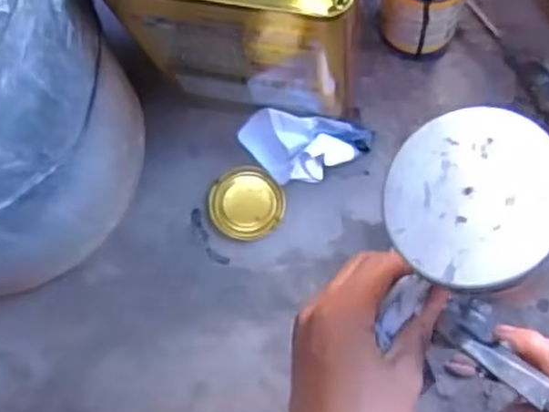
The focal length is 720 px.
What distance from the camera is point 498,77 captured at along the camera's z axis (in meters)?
0.640

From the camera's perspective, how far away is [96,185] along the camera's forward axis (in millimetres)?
576

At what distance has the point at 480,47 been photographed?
2.141 feet

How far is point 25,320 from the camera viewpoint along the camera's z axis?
656mm

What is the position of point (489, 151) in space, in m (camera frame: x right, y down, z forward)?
(0.092, -0.023, 0.300)

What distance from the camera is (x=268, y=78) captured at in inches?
25.49

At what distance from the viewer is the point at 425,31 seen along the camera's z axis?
607 millimetres

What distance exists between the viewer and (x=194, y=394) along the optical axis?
62.9cm

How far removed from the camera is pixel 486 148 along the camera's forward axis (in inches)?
11.85

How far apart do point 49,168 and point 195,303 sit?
8.30 inches

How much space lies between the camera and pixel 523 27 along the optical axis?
2.212 feet

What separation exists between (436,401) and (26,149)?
0.391 meters

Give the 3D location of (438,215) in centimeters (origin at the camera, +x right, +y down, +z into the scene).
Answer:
(7.1, 0.4, 30.3)

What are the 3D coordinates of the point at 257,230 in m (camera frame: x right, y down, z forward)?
(-0.013, 0.020, 0.638)

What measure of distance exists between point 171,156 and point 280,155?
104mm
